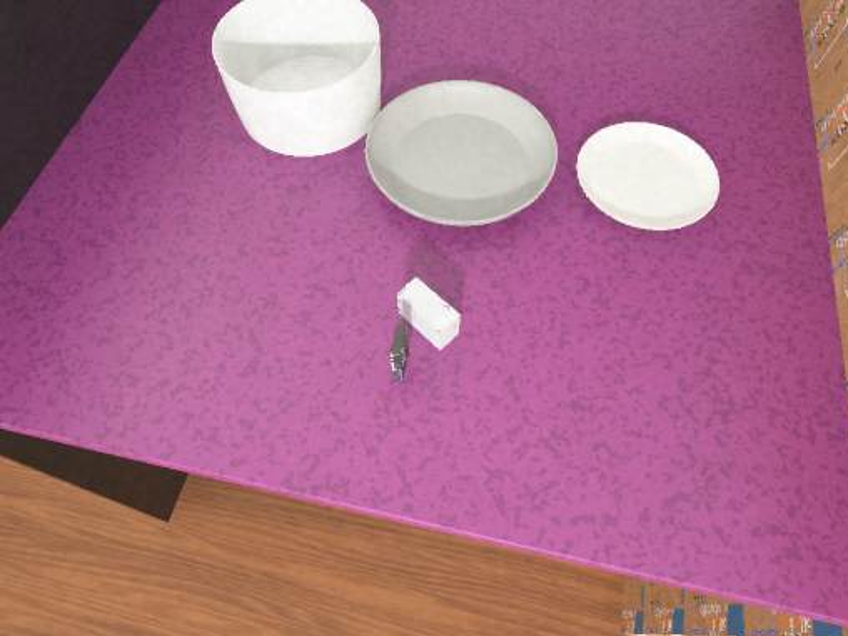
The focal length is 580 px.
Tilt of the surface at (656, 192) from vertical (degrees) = 90
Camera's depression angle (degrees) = 62
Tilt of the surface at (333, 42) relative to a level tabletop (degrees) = 85
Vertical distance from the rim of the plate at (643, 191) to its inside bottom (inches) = 0.6
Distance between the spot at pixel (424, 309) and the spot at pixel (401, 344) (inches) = 2.6
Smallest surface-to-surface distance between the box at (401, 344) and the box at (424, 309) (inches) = 1.1
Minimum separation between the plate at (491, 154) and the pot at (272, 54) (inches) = 0.6
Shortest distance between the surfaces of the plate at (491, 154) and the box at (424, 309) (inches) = 3.8
